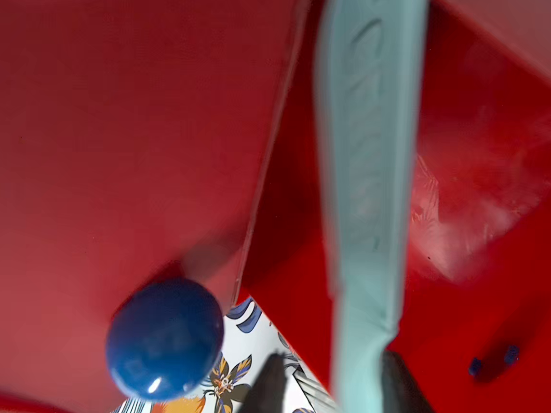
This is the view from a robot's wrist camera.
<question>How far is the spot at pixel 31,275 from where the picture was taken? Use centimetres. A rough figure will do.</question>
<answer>In this image, the depth of the spot at pixel 31,275 is roughly 7cm.</answer>
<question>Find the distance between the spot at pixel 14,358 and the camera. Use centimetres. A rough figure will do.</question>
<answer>Looking through the camera, the spot at pixel 14,358 is about 9cm away.</answer>
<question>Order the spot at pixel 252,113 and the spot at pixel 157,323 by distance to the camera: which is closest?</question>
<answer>Between the spot at pixel 252,113 and the spot at pixel 157,323, the one closer to the camera is the spot at pixel 252,113.</answer>
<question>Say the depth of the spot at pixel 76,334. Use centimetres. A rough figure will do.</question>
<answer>Measured from the camera, the spot at pixel 76,334 is 10cm away.</answer>
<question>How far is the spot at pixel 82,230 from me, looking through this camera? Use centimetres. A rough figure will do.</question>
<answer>From the lens, the spot at pixel 82,230 is about 7cm away.</answer>
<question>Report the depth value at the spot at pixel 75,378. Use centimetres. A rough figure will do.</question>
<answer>Looking through the camera, the spot at pixel 75,378 is about 12cm away.</answer>
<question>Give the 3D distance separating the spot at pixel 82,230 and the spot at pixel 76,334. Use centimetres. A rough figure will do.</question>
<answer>The direct distance between the spot at pixel 82,230 and the spot at pixel 76,334 works out to 4cm.</answer>
